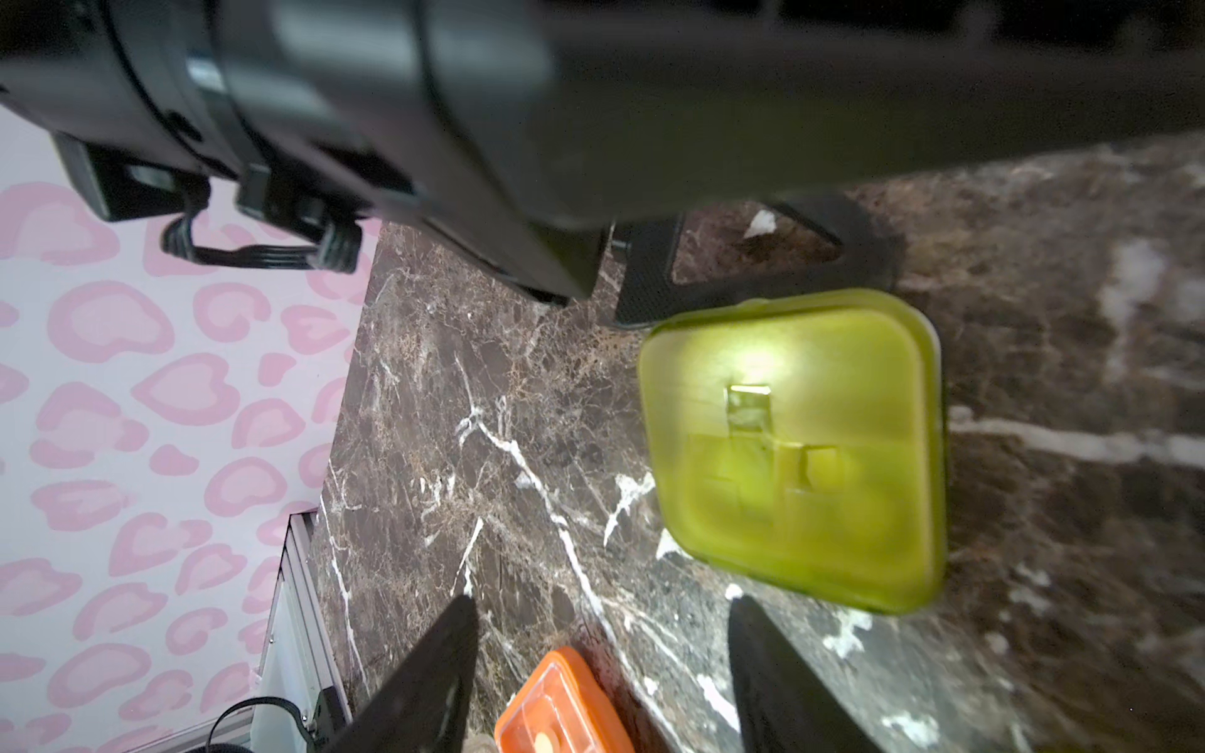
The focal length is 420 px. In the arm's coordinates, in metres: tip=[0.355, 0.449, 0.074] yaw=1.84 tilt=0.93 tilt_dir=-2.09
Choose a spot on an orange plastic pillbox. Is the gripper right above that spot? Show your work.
Orange plastic pillbox: at (560, 708)
Spot straight below the gripper: (707, 572)
Error right in the picture ≈ -0.069 m
Error up in the picture ≈ -0.064 m
Picture right, in the arm's axes = (cos(yaw), sin(yaw)) = (cos(1.84), sin(1.84)) = (-0.266, 0.964)
Picture up, in the arm's axes = (-sin(yaw), cos(yaw)) = (-0.964, -0.266)
Move = error right × picture right + error up × picture up = -0.069 × (-0.266, 0.964) + (-0.064) × (-0.964, -0.266) = (0.080, -0.049) m
Goal = tip + move = (0.355, 0.449) + (0.080, -0.049) = (0.435, 0.400) m
Distance to move = √(0.080² + (-0.049)²) = 0.094 m
Lined up (within 0.02 m)? 0.094 ≥ 0.02, so no
